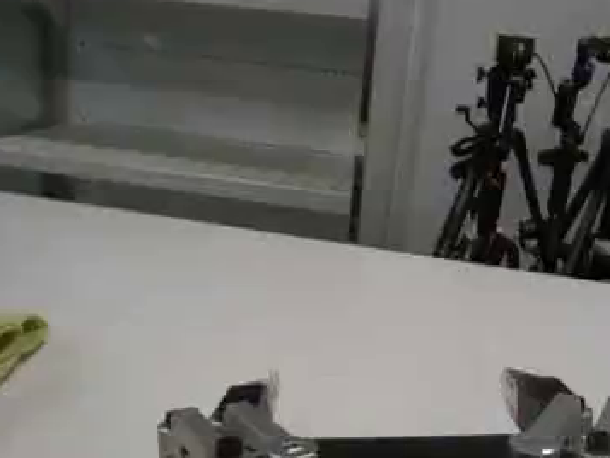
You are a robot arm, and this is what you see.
<question>Camera distance of the point at (76, 94)?
A: 1645 mm
B: 3161 mm</question>
<answer>A</answer>
<question>Please report the distance between the lens and the point at (139, 320).
A: 471 mm
B: 685 mm</question>
<answer>A</answer>
<question>How far off is the point at (477, 38) from whoever took this picture?
A: 3586 mm
B: 954 mm
C: 2306 mm
D: 1483 mm</question>
<answer>D</answer>
